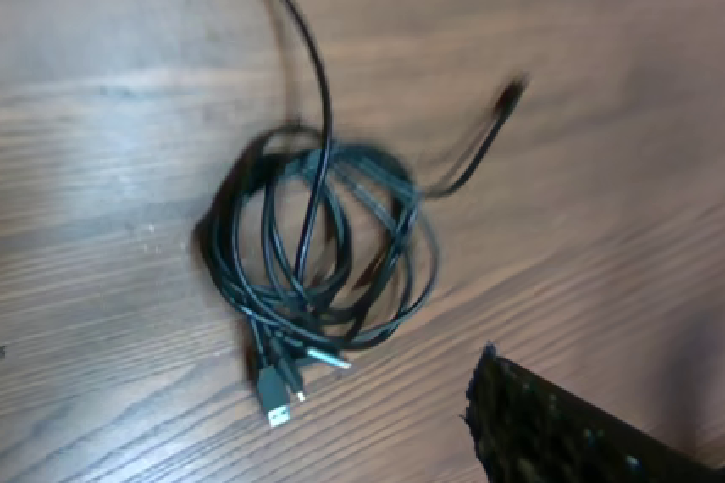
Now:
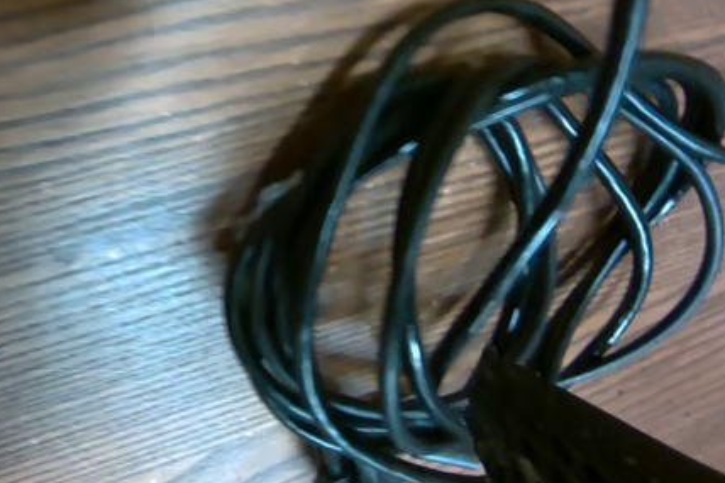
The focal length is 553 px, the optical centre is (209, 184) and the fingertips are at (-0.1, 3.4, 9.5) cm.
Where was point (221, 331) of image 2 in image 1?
[195, 280]
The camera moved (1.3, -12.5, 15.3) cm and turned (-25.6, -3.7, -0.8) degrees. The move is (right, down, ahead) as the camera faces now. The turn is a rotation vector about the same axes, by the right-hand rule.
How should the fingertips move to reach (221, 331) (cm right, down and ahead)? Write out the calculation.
Same point in image 1: (195, 280)
Lens distortion: small
With the camera's turn undone = (195, 280) rotated by (25.6, 3.7, 0.8) degrees = (232, 28)
Parallax in y = 28 - 331 = -303 px
Pixels from centre = 28 - 184 = -156 px
Depth = (focal length * move down - pixels from centre * move ahead) / parallax = (553 * (-12.5) - (-156) * 15.3) / (-303) = (-6912.5 - (-2386.8)) / (-303) = -4525.7 / (-303) = 14.9 cm
Right of the camera = (x - centre x) * depth / focal length = (221 - 209) * 14.9 / 553 = 0.3 cm
Down from the camera = (y - centre y) * depth / focal length = (331 - 184) * 14.9 / 553 = 4.0 cm
Offset = (right, down, depth) - fingertips = (0.3, 4.0, 14.9) - (-0.1, 3.4, 9.5) = (0.4, 0.6, 5.4) cm
If I closed now, would that point be between the fingertips? no
